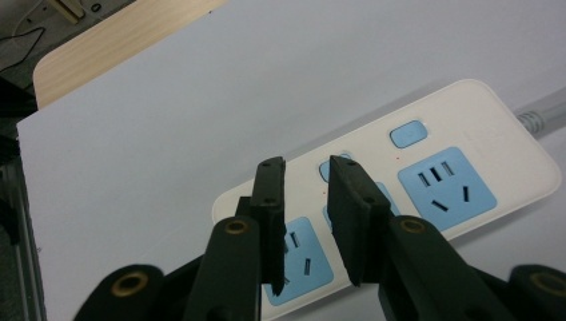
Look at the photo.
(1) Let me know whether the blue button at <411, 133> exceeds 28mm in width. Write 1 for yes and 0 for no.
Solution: 0
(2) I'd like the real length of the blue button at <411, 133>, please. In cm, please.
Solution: Roughly 1.8cm at its longest.
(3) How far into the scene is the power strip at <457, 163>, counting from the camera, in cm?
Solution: About 14.4cm from the camera.
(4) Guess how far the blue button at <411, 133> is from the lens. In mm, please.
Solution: That's 153mm.
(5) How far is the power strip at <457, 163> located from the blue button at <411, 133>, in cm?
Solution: 2.6cm
